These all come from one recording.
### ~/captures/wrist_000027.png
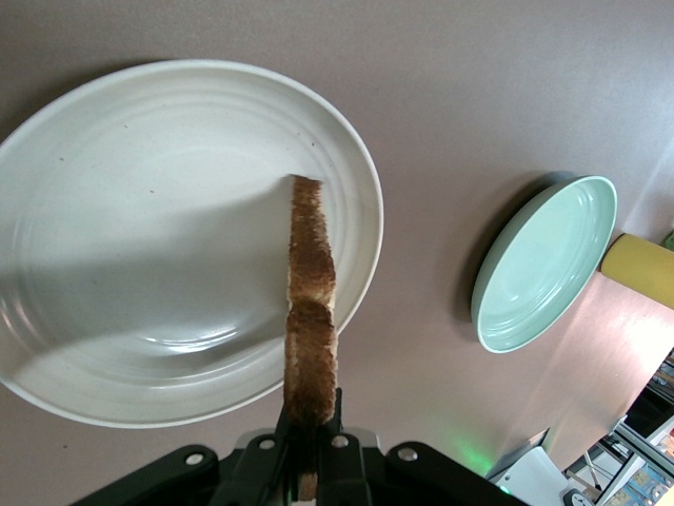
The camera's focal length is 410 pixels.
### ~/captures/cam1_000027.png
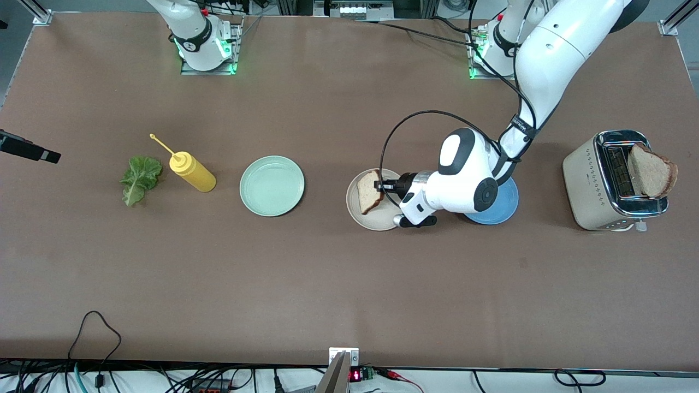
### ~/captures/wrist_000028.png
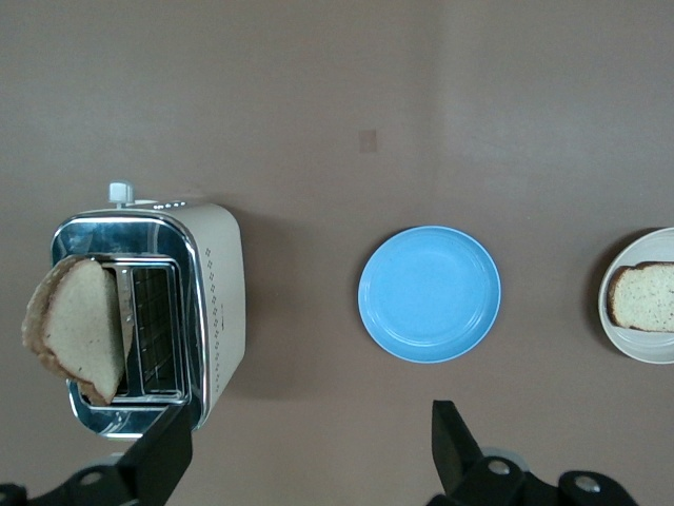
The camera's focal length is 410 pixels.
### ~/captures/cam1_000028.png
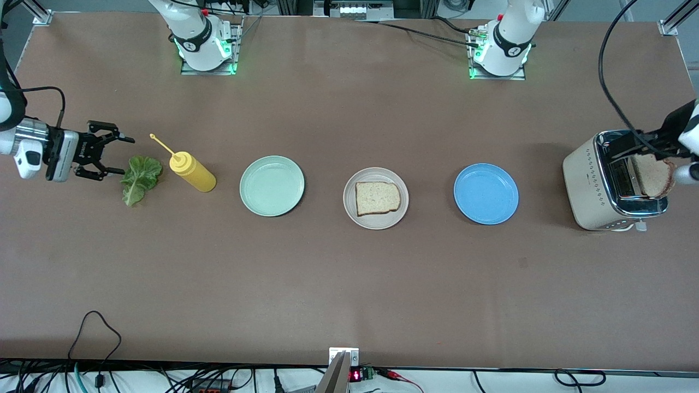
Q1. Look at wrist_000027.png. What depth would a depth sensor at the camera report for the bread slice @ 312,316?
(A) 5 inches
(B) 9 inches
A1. A

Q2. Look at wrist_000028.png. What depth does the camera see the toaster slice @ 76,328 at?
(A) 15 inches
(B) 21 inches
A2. A

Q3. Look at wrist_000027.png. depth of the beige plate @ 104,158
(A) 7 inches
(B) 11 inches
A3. A

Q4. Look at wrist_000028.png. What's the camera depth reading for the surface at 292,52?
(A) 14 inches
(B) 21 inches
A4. B

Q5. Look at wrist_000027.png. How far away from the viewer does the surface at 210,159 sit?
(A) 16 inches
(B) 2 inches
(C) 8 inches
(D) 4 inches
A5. C

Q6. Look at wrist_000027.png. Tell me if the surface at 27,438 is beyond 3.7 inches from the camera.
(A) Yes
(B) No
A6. A

